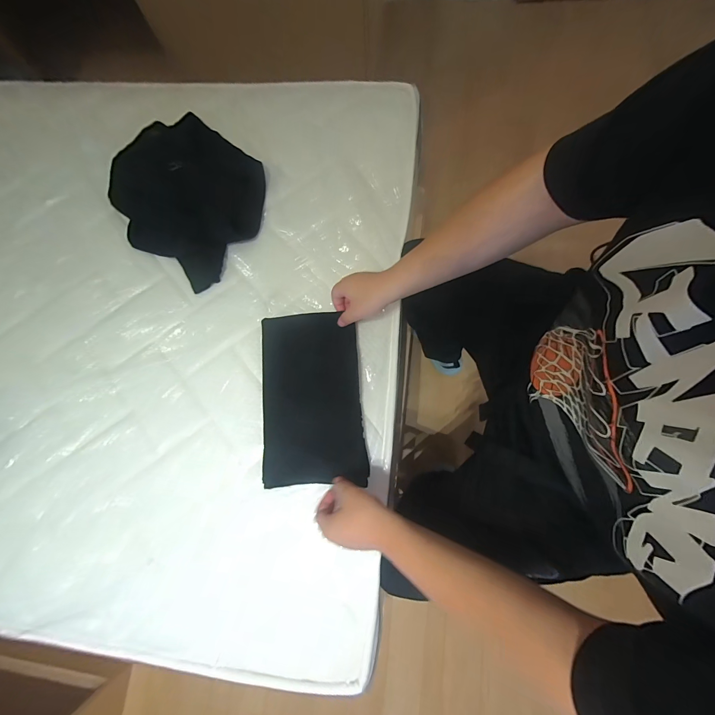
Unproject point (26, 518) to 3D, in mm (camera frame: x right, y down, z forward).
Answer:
(-545, 265, 515)

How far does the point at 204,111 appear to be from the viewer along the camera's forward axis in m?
0.681

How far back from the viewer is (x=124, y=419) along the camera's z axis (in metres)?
0.555

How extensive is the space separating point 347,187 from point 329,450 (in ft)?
1.672

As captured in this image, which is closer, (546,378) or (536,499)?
(546,378)

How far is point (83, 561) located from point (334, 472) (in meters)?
0.424

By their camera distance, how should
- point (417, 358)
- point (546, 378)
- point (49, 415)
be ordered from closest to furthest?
1. point (546, 378)
2. point (49, 415)
3. point (417, 358)

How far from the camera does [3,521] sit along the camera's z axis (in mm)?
515

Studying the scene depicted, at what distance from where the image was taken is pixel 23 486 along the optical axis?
0.530 metres

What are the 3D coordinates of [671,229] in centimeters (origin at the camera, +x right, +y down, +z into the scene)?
(22.3, -9.1, 22.2)

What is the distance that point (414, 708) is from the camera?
1.230 metres

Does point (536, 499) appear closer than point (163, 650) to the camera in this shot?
Yes

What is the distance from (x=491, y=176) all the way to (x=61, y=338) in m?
2.025

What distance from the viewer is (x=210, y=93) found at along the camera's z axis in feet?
2.323

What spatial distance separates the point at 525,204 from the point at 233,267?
508mm

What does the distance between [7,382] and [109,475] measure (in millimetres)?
275

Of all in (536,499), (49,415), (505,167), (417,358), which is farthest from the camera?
(505,167)

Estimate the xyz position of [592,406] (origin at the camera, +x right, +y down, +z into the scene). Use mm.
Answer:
(222, 46, 296)

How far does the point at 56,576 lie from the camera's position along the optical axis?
497 mm

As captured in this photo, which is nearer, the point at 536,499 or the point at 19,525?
the point at 536,499

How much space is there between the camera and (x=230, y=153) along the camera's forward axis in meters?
0.654

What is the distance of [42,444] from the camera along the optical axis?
0.551m

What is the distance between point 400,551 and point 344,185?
2.084ft
